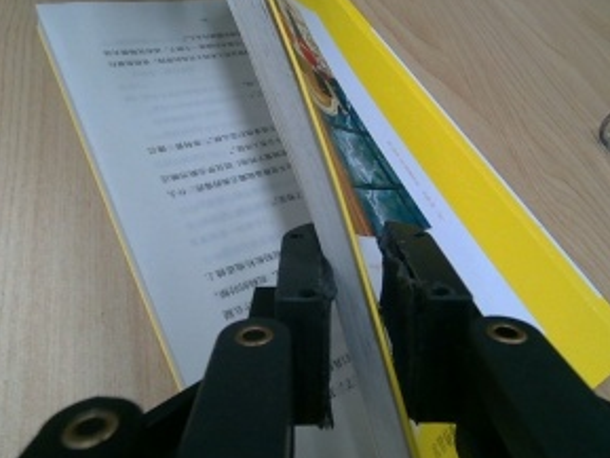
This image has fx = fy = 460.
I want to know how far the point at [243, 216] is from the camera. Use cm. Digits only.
16.5
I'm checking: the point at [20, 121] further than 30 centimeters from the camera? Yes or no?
No.
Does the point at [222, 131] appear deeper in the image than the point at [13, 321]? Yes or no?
Yes.
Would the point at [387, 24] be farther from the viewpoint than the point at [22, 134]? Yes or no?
Yes.
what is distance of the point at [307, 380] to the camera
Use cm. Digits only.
7.6
